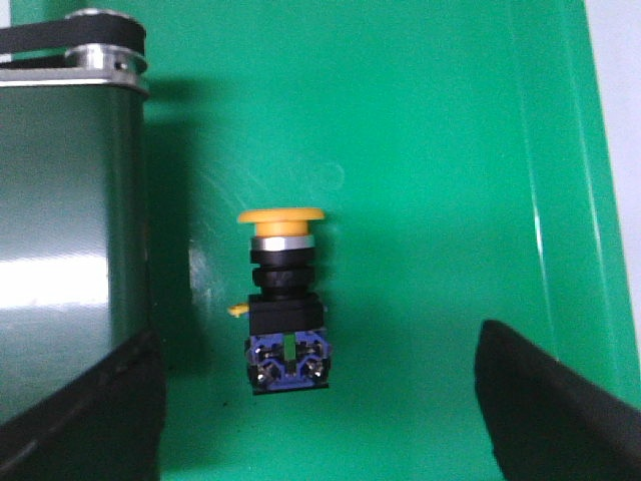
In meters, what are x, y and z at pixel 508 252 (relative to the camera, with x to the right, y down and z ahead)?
(0.102, 0.012, 0.264)

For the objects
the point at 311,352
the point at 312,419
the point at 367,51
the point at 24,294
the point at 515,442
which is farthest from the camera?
the point at 367,51

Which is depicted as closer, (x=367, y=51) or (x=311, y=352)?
(x=311, y=352)

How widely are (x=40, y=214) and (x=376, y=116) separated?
164mm

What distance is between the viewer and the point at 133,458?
0.320ft

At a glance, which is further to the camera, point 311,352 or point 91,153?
point 311,352

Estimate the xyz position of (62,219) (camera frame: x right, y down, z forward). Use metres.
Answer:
(-0.086, -0.003, 0.168)

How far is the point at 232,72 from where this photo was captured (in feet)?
0.82

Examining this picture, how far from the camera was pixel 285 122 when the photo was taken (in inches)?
9.91

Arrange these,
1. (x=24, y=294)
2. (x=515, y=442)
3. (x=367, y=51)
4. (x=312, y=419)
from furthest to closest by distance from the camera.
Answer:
1. (x=367, y=51)
2. (x=312, y=419)
3. (x=24, y=294)
4. (x=515, y=442)

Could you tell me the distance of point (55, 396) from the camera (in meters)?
0.08

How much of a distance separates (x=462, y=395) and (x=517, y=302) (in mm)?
57

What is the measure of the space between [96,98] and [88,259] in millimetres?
56

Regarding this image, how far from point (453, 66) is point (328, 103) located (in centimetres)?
7.3

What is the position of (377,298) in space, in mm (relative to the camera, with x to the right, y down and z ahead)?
(30, 35, 250)

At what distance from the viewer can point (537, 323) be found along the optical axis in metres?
0.26

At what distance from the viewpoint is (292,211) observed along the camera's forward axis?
0.698 ft

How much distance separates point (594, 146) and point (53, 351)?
251 mm

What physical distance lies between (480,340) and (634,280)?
208 millimetres

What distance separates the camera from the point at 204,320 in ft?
0.78

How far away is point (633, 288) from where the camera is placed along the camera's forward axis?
27.1 centimetres

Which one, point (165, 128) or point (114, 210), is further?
point (165, 128)

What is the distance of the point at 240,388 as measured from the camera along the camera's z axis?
0.24m
